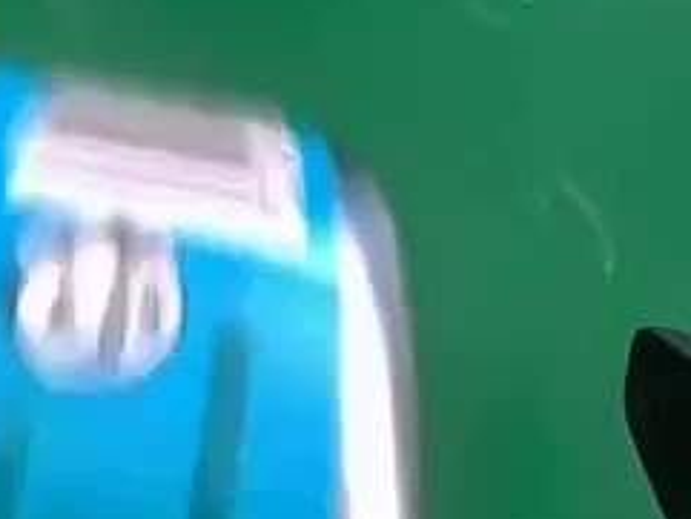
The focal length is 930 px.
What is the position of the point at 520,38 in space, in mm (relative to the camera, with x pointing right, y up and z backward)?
(28, 36, -153)

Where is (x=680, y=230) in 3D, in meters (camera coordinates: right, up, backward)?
(0.050, 0.005, -0.148)

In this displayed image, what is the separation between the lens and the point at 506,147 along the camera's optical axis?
147 mm

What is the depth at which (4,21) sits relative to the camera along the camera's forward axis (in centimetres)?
14.1

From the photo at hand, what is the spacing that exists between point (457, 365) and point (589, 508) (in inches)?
1.02

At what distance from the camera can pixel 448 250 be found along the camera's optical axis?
0.462 feet

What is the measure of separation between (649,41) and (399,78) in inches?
1.66

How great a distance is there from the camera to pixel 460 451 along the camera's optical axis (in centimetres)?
13.3

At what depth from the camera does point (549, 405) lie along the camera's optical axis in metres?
0.137

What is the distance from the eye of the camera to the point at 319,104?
0.145 meters

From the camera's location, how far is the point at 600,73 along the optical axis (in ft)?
0.504

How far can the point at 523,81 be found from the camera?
0.151 meters

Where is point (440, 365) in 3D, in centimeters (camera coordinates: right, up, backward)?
(1.3, -1.5, -13.6)

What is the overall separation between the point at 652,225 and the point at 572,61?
29 millimetres

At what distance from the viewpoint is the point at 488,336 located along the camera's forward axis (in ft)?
0.453

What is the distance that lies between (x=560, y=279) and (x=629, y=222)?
0.049ft

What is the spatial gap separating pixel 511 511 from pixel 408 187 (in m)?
0.048
